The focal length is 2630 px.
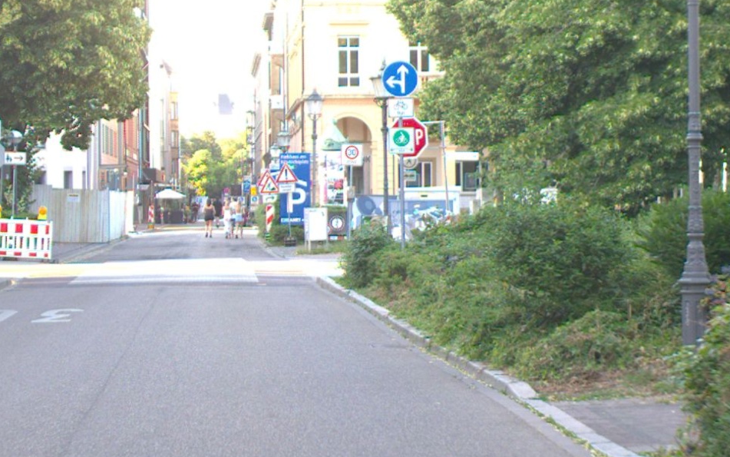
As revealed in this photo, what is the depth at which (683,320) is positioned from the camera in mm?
21855

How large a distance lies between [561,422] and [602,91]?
2803 centimetres

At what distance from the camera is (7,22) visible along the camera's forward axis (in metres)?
75.3

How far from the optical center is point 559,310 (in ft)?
72.9

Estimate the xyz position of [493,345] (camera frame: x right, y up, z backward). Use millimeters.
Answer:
(1189, -1071, -24277)

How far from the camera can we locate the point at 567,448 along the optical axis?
16350 mm

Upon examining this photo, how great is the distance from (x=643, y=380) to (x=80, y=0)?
49199 mm

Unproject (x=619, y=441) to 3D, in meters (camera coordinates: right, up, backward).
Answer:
(1.63, -1.35, -16.88)

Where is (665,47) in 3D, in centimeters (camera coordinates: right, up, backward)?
(469, 281, -4116)

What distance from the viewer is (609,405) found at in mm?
19307

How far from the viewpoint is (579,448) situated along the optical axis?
646 inches

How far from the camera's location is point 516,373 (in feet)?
72.7

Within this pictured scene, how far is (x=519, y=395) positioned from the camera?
20484 mm

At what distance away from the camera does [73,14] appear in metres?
72.2

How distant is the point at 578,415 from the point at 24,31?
173ft
